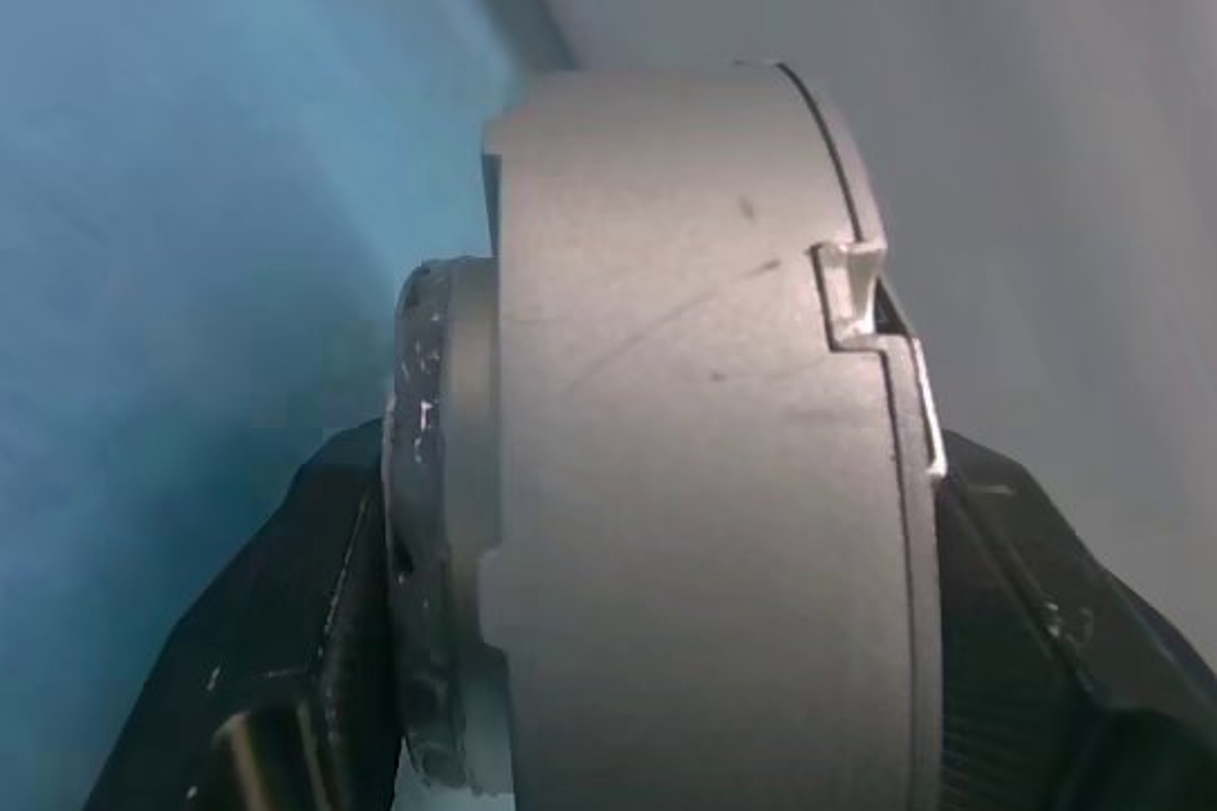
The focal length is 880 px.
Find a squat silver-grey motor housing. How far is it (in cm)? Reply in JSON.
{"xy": [664, 444], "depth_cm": 6.3}
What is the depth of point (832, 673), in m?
0.06
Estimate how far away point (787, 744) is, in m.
0.06
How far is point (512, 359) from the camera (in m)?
0.07
